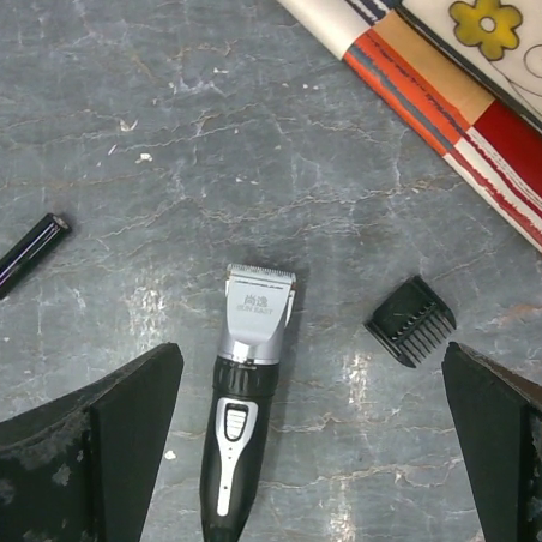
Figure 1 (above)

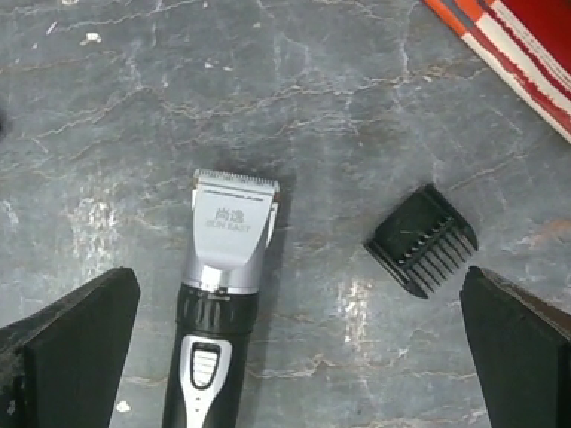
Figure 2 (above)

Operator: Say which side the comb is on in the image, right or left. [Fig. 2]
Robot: Right
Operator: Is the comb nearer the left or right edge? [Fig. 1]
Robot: Right
